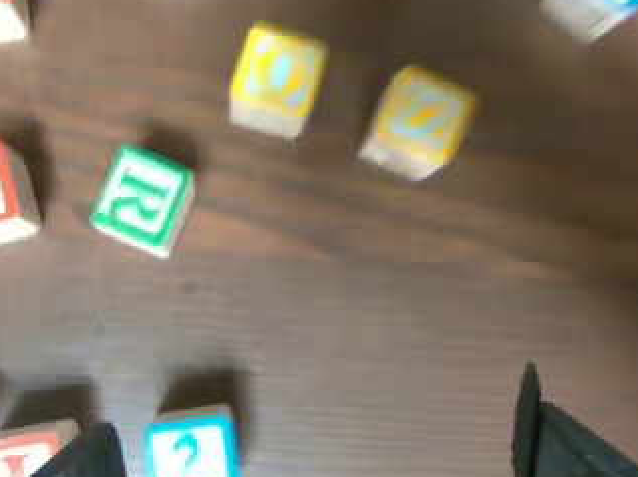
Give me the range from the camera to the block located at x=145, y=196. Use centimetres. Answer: about 23.2 centimetres
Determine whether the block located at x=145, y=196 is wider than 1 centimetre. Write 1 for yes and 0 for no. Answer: 1
